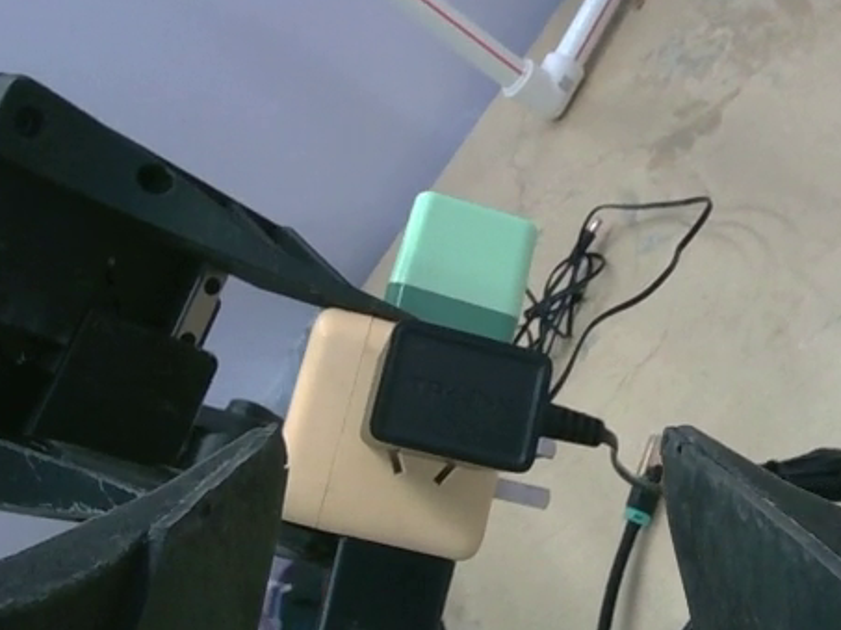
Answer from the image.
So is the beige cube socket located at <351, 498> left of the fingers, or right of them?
left
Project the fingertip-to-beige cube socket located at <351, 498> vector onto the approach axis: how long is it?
17 mm
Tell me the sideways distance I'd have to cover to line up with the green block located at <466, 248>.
left: 3 mm
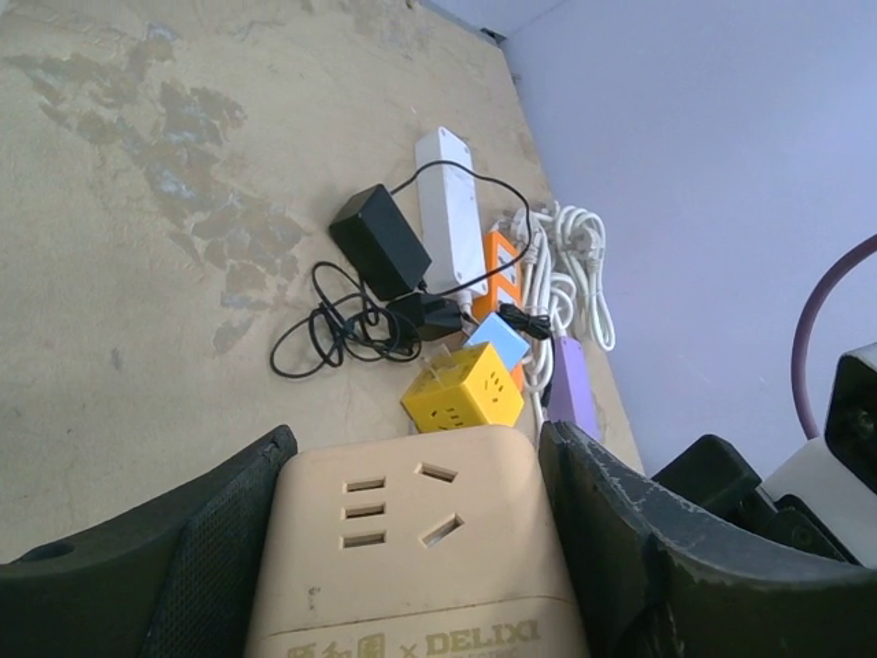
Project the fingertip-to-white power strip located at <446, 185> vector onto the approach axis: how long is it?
358 mm
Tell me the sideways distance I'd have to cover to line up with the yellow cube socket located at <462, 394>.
right: 9 mm
